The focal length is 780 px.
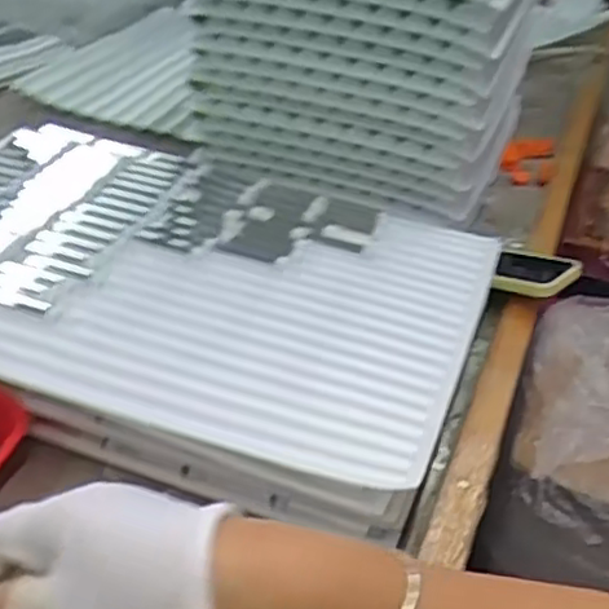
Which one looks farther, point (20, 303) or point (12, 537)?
point (20, 303)

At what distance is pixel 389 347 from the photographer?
57.1cm

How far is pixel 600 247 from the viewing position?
50.14 inches

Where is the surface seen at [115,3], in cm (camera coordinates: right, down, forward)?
(-31.8, -50.8, 133.5)

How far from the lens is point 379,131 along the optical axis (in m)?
0.789

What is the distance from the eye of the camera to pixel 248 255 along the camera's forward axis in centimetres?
65.4

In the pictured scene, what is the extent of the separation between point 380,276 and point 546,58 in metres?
0.861

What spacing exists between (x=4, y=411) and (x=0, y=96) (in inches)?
25.17

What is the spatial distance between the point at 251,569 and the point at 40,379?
24.7 centimetres

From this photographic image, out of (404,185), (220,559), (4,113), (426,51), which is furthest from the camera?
(4,113)

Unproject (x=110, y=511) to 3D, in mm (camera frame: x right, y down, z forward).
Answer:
(-86, 91, 347)

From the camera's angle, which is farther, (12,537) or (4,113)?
(4,113)

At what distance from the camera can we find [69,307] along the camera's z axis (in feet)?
1.862

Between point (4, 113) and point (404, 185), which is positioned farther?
point (4, 113)

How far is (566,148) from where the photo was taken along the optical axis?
3.718 feet

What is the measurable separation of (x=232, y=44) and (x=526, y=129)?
0.566 meters

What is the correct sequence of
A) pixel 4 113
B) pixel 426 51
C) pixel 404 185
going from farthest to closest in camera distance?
pixel 4 113 → pixel 404 185 → pixel 426 51

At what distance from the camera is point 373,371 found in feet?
1.797

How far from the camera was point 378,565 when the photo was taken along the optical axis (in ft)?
1.146

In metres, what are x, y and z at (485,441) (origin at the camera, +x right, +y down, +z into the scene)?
(0.133, 0.100, 0.570)

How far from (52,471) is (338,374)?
21.7 centimetres

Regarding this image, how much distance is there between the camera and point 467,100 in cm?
73.6

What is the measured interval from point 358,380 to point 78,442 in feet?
0.670
